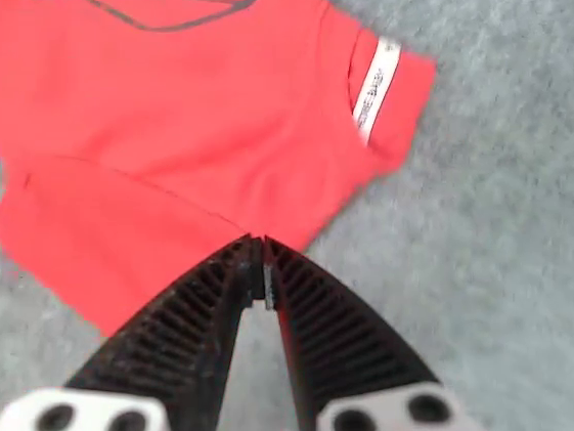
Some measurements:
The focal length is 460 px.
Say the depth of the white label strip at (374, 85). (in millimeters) approximately 230 millimeters
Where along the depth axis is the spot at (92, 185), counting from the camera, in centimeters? approximately 22.8 centimeters
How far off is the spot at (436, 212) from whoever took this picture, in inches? approximately 10.1 inches
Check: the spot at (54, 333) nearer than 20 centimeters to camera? no
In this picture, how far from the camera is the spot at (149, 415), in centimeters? approximately 7.4 centimeters
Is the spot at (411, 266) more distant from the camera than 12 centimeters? yes
